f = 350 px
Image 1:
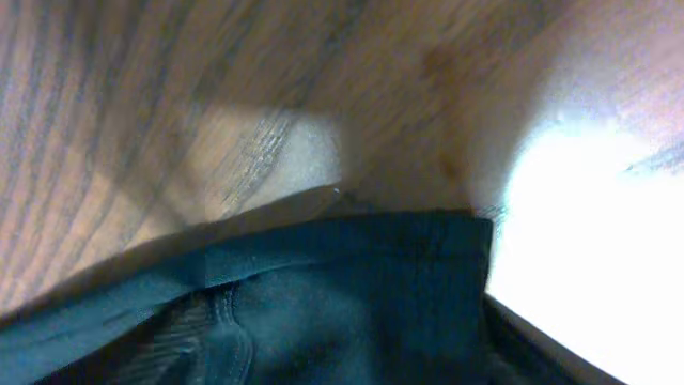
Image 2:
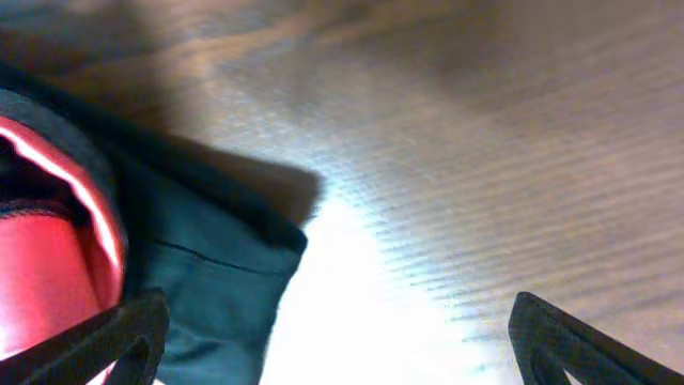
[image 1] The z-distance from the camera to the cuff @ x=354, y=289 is 3.6 inches.
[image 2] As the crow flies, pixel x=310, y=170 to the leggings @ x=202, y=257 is 2.5 inches.
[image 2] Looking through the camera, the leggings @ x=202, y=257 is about 6.2 inches away.
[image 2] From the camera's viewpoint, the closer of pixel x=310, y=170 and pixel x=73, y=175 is pixel x=73, y=175.
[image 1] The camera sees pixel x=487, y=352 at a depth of 3.2 inches.
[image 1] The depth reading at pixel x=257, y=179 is 3.1 inches.
